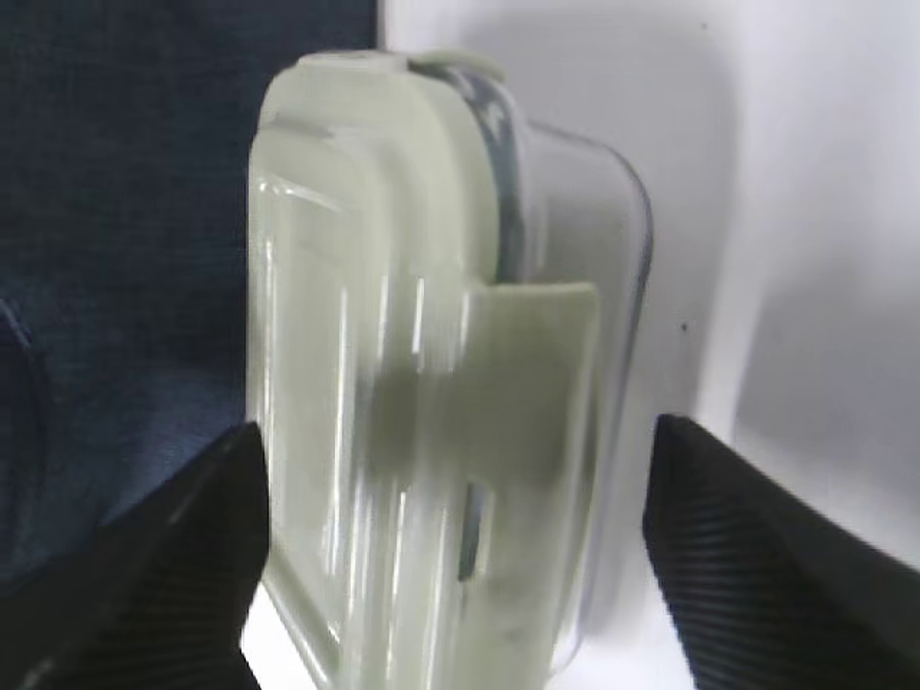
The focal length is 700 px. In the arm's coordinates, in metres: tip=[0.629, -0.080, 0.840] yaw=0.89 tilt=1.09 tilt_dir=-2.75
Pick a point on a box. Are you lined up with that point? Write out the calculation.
Box: pixel (401, 430)
Spot straight below the gripper: (456, 466)
Gap right in the picture ≈ -0.005 m
Gap up in the picture ≈ 0.006 m
Picture right, in the arm's axes = (cos(yaw), sin(yaw)) = (cos(0.89), sin(0.89)) = (0.629, 0.777)
Picture up, in the arm's axes = (-sin(yaw), cos(yaw)) = (-0.777, 0.629)
Move = gap right * picture right + gap up * picture up = -0.005 * (0.629, 0.777) + 0.006 * (-0.777, 0.629) = (-0.008, 0.000) m
Goal = tip + move = (0.629, -0.080) + (-0.008, 0.000) = (0.621, -0.080) m
Distance to move = sqrt((-0.008)^2 + 0.000^2) = 0.008 m
Lined up (within 0.02 m)? 0.008 < 0.02, so yes
